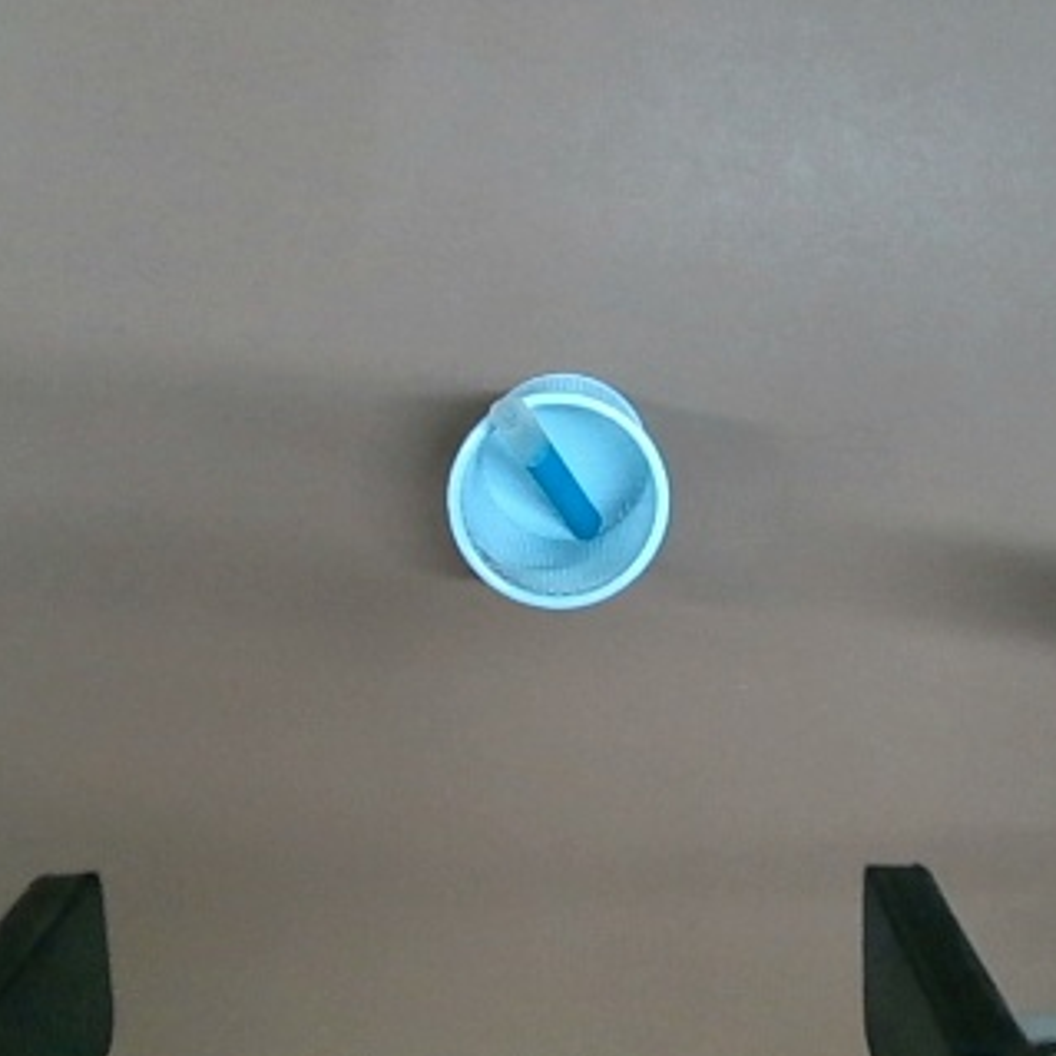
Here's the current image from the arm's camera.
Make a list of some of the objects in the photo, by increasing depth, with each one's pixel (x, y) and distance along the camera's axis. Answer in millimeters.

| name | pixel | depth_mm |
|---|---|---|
| blue marker | [514, 422] | 504 |
| light blue pen holder | [498, 518] | 590 |

